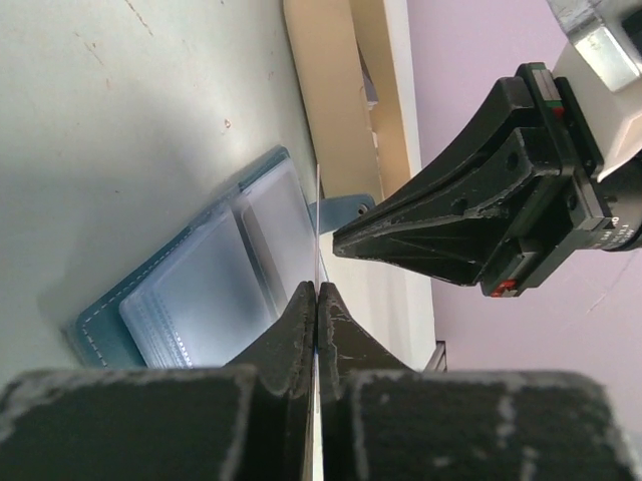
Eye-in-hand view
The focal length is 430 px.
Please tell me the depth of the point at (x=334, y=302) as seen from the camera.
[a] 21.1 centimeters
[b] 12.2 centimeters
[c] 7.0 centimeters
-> [b] 12.2 centimeters
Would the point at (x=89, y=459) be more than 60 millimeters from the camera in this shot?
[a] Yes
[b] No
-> [b] No
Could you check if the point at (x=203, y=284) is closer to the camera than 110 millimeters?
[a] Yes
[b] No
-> [b] No
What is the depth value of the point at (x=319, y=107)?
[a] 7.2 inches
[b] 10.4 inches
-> [b] 10.4 inches
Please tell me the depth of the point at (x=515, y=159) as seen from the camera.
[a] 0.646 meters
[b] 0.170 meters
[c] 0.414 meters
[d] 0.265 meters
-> [b] 0.170 meters
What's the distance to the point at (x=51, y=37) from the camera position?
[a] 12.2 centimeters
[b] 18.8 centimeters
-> [a] 12.2 centimeters
